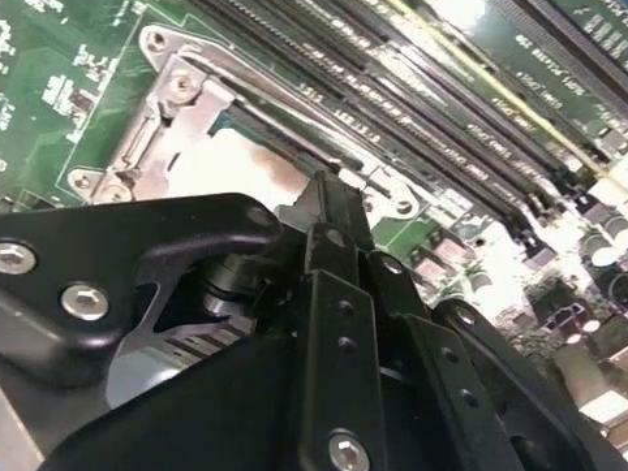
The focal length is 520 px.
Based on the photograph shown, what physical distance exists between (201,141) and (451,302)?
0.089 metres

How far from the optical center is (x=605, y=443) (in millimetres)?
94

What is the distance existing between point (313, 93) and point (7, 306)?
4.45 inches

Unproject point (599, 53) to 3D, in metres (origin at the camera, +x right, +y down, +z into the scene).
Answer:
(0.078, -0.050, 0.142)

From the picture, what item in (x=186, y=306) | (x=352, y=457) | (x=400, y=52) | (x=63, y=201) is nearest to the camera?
(x=352, y=457)

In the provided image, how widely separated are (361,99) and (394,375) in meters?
0.092

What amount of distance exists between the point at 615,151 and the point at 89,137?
17.2cm

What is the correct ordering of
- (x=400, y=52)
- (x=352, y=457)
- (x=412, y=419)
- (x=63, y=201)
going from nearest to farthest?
(x=352, y=457), (x=412, y=419), (x=400, y=52), (x=63, y=201)

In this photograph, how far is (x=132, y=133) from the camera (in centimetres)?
16.0

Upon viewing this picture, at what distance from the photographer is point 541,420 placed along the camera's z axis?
9.7cm

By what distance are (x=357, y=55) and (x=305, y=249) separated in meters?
0.066

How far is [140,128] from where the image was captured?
158 millimetres

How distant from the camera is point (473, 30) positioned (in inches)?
5.80

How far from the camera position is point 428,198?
0.586 ft

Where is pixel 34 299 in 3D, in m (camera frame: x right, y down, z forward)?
(-0.036, 0.008, 0.066)

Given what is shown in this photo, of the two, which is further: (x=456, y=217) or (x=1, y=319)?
(x=456, y=217)

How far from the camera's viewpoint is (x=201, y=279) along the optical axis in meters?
0.108

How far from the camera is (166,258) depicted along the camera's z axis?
89 mm

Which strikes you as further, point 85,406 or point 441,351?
point 441,351

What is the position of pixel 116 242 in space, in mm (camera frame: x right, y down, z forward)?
(-32, 1, 83)

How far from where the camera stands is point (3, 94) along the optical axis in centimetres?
15.8

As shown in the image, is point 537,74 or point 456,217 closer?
point 537,74
